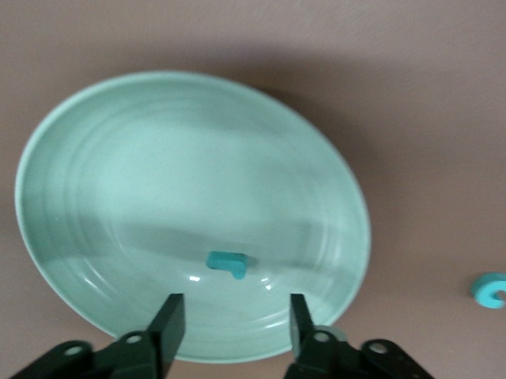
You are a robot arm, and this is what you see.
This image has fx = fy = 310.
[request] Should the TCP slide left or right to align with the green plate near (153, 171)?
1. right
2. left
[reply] 2
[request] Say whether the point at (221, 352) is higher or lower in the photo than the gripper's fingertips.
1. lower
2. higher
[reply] 1
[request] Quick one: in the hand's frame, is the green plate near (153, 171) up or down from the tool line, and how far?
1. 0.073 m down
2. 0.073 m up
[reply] 2
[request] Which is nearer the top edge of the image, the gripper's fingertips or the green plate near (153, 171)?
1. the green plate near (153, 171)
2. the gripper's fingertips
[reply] 1
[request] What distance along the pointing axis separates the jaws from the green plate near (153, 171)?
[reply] 0.018 m.
